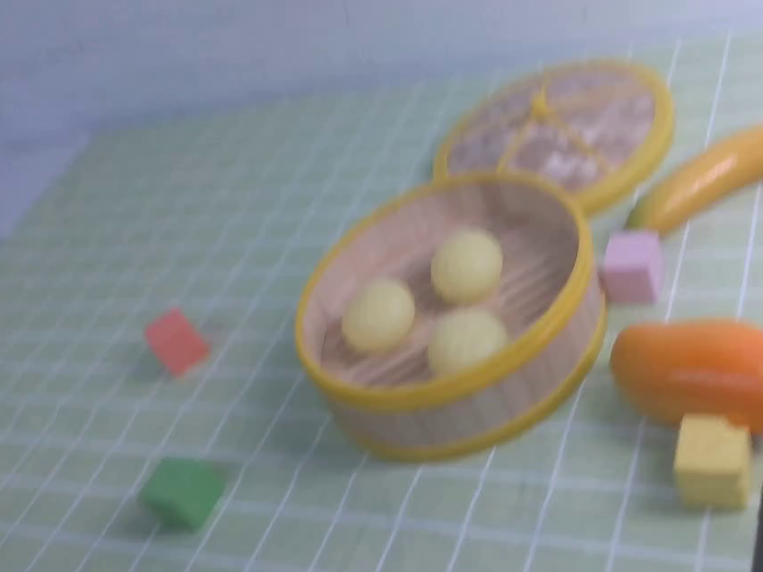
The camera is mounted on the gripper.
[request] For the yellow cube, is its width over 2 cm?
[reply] yes
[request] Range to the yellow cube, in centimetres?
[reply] 41.8
